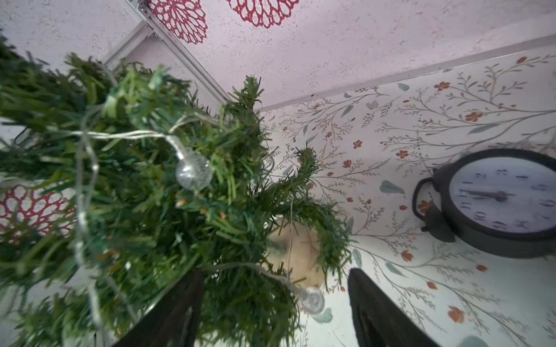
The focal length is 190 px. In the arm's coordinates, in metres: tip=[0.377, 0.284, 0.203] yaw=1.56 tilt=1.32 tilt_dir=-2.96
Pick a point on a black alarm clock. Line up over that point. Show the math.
Black alarm clock: at (500, 201)
Where the gripper would land: (385, 333)
Gap right in the picture ≈ 0.138 m
Gap up in the picture ≈ 0.075 m
Picture right, in the arm's axes = (cos(yaw), sin(yaw)) = (cos(1.56), sin(1.56)) = (0.011, 1.000)
Picture up, in the arm's axes = (-sin(yaw), cos(yaw)) = (-1.000, 0.011)
Move = gap right × picture right + gap up × picture up = 0.138 × (0.011, 1.000) + 0.075 × (-1.000, 0.011) = (-0.073, 0.139) m
Target = tip + move = (0.377, 0.284) + (-0.073, 0.139) = (0.304, 0.423) m
Distance to move = √((-0.073)² + 0.139²) = 0.157 m
Lined up to begin with (within 0.02 m)? 0.157 ≥ 0.02, so no
